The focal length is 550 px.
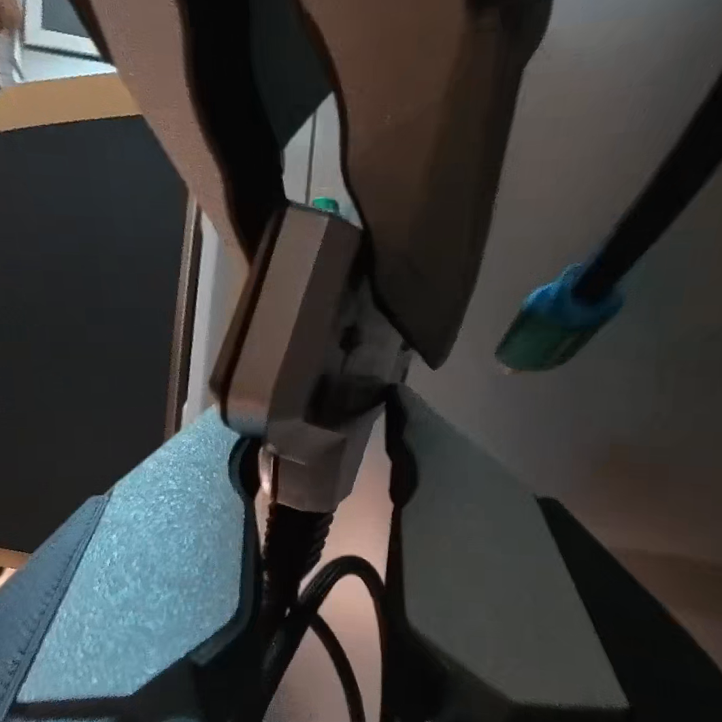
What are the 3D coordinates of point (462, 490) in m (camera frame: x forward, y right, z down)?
(0.094, 0.017, 0.023)

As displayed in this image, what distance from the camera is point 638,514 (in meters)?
0.123

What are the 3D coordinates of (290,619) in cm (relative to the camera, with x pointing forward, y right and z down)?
(11.5, -1.6, 5.9)

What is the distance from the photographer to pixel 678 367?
0.398ft

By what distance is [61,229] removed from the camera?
0.370 m

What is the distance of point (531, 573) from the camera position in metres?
0.077

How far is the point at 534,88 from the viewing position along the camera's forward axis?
0.194 metres

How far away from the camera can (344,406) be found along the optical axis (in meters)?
0.105

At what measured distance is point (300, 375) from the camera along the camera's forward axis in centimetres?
8.9

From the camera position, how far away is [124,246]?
354 millimetres

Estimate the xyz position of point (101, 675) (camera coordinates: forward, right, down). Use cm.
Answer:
(5.9, -3.1, 3.8)

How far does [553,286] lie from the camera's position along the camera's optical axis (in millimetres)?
114
